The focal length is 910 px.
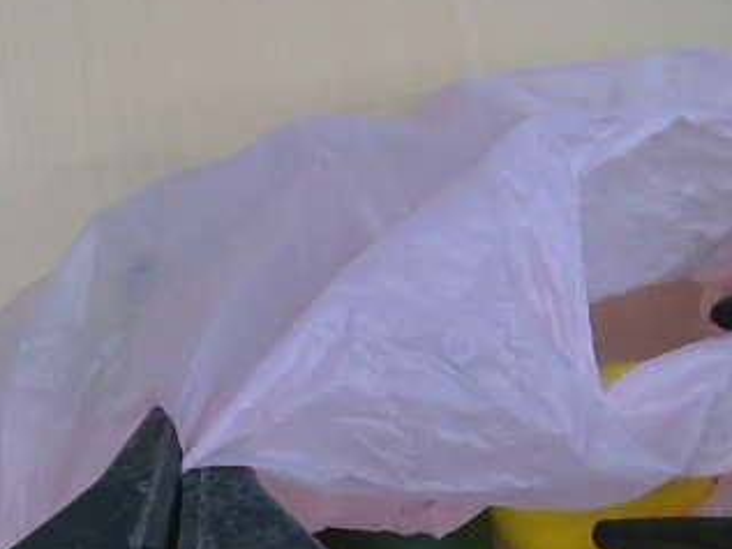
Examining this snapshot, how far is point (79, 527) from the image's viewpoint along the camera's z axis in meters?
0.089

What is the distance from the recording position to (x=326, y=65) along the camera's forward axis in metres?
0.379

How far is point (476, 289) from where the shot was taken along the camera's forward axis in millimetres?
177

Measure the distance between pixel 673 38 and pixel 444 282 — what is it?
0.285 m

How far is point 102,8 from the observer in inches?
14.45

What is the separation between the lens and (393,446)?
158mm

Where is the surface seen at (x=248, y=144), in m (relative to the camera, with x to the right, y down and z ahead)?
(-0.047, -0.052, 0.361)

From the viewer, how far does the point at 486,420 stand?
0.168 metres

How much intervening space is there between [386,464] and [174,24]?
0.267 meters

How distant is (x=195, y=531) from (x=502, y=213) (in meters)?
0.116

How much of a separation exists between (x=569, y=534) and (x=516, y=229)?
12.1 centimetres

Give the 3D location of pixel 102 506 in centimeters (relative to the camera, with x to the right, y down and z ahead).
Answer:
(-2.9, 2.5, 9.5)

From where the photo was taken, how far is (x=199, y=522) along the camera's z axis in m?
0.092

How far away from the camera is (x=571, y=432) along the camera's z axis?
6.92 inches

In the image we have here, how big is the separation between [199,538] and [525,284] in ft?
0.354

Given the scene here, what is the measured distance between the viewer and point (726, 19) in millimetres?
424

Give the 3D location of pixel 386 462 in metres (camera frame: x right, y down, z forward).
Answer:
(0.003, 0.033, 0.157)
